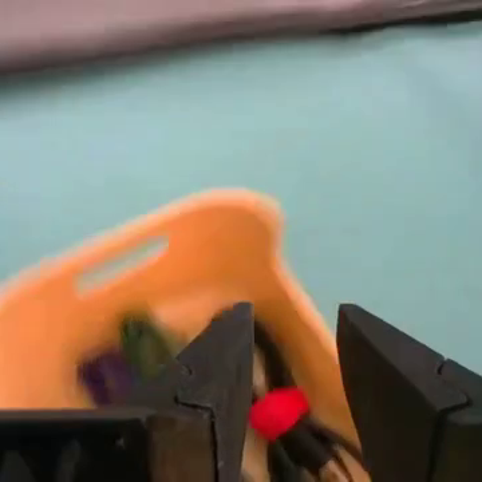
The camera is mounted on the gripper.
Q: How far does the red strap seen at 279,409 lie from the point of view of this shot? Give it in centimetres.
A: 22.0
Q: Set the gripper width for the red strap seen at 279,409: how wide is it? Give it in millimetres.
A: 20
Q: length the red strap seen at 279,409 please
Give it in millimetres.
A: 30
